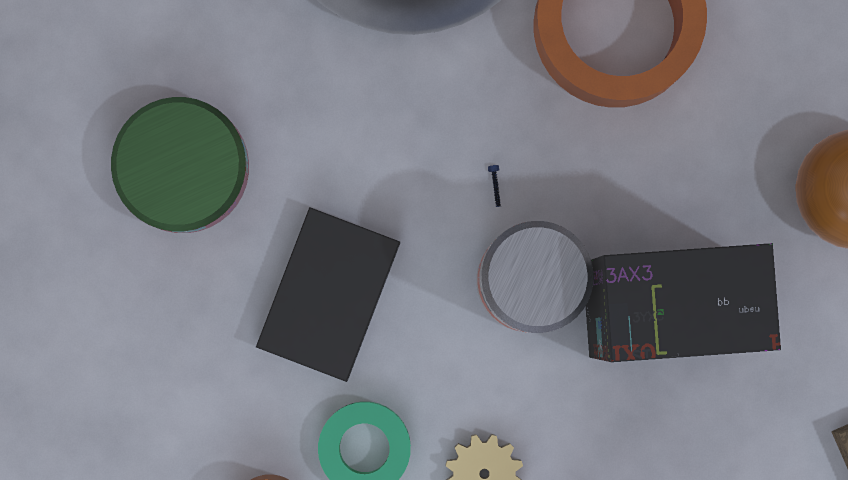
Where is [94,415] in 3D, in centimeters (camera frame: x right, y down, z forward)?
(-21.1, 11.2, 136.9)

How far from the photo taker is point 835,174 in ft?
4.298

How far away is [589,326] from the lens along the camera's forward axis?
4.429 ft

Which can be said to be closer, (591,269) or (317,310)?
(591,269)

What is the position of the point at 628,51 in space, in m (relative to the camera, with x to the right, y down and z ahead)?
(0.132, -0.122, 1.378)

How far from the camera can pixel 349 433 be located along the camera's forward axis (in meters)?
1.368

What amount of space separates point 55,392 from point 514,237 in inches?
12.90

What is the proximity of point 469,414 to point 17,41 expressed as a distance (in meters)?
0.377

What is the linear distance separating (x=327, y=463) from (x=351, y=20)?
0.922 ft

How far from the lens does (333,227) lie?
4.428ft

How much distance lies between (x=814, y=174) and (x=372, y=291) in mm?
285

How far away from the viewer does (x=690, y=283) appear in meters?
1.212

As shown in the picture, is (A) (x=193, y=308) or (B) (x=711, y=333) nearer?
(B) (x=711, y=333)

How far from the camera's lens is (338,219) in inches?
53.15

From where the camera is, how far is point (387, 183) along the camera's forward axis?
1375mm

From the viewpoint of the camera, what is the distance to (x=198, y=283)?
1.372 m
